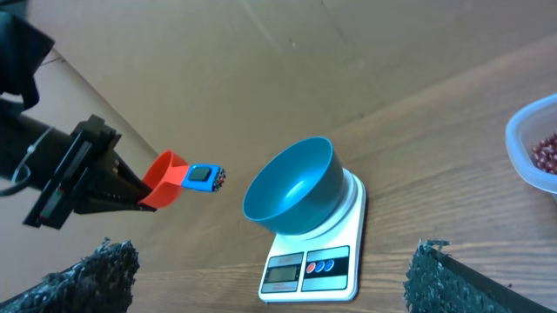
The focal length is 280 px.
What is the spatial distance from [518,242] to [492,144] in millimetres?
146

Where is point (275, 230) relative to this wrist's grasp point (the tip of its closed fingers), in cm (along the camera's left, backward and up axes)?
(0.1, -30.0, -7.1)

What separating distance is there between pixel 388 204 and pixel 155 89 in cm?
72.6

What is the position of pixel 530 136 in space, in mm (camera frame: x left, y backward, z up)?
(-242, -267, 18)

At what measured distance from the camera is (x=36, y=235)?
790 mm

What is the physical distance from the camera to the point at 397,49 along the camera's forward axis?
0.534 meters

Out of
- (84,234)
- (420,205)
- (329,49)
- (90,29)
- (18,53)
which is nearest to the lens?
(18,53)

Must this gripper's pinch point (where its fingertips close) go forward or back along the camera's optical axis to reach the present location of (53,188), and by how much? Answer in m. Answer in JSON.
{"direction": "forward", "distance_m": 0.144}

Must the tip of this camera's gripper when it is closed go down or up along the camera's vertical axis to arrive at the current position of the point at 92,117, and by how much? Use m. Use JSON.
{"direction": "up", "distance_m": 0.071}

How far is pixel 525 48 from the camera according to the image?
0.458 m

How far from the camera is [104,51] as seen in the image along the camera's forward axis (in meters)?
0.805

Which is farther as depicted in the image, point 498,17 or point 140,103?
point 140,103

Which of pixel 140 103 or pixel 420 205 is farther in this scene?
pixel 140 103

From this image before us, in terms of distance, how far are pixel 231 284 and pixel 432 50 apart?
553mm

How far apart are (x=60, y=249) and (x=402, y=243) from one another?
36.82 inches

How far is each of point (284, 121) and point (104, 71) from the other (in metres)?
0.581

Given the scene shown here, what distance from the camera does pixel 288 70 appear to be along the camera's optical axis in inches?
25.31

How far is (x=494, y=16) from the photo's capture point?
452mm

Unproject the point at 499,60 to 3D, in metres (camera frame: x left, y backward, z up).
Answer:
(-0.380, -0.476, 0.161)

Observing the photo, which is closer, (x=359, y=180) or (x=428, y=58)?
(x=359, y=180)

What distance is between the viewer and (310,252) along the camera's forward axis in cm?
38.9

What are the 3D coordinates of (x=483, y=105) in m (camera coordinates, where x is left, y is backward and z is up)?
(-0.311, -0.420, 0.074)

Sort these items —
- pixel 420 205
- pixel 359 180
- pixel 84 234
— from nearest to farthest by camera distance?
pixel 420 205 < pixel 359 180 < pixel 84 234

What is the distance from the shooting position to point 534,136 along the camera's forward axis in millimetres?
268

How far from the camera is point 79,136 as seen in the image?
24.0 centimetres

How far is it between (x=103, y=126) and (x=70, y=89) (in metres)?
0.833

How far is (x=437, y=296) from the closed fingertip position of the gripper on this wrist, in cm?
5.0
